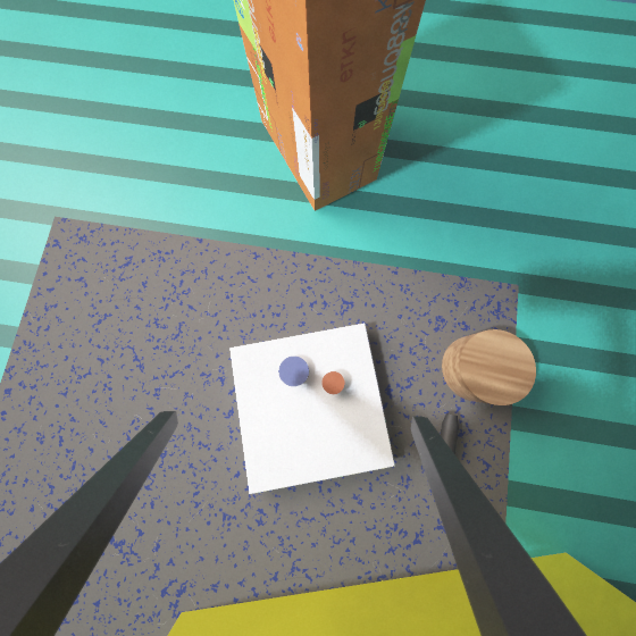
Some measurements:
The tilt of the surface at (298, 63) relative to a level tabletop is 90 degrees.
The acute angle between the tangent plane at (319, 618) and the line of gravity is 0 degrees.
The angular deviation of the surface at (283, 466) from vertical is 90 degrees.
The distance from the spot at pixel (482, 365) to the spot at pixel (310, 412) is 4 inches.
